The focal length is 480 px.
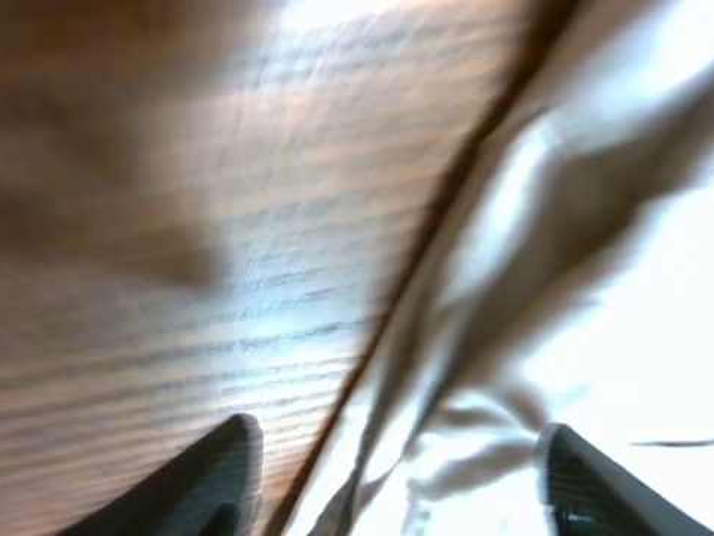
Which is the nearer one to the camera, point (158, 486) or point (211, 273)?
point (158, 486)

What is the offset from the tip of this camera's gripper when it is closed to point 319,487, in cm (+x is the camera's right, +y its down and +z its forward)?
(-2.0, 3.7, 6.2)

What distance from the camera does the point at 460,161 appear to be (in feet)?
0.36

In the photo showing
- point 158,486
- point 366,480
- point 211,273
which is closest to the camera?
point 158,486

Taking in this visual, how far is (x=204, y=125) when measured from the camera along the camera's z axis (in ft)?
0.31

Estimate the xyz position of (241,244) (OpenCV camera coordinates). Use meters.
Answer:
(-0.025, -0.005, 0.108)

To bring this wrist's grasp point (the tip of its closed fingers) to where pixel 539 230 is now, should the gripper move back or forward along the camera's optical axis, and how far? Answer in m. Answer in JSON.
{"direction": "forward", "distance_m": 0.020}

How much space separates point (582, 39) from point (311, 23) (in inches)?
2.22

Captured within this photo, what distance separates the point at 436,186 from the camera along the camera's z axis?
113 mm

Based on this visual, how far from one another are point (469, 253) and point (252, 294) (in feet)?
0.17

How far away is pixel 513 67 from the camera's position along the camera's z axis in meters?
0.10

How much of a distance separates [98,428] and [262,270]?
0.06 meters

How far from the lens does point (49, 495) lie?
13.1 centimetres

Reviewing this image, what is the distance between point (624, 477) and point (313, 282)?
7.6 centimetres

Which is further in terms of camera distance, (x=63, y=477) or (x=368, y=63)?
(x=63, y=477)

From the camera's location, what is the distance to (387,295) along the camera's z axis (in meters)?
0.13

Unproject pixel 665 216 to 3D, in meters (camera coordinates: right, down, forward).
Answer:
(0.072, -0.012, 0.105)

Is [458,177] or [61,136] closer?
[61,136]

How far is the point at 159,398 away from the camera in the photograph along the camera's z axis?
0.12 metres

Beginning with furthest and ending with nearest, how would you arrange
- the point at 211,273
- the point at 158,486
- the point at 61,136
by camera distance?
the point at 211,273
the point at 61,136
the point at 158,486

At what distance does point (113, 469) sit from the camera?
5.21 inches

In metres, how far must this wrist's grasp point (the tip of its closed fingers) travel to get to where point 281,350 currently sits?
0.04

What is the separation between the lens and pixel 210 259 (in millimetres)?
108

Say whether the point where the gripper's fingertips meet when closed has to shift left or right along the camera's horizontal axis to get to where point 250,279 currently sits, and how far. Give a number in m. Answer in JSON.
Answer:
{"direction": "left", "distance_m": 0.032}

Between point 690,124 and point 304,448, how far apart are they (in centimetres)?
13.4

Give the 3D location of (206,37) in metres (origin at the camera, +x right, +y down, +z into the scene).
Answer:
(-0.026, -0.040, 0.086)

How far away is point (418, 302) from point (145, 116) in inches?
2.94
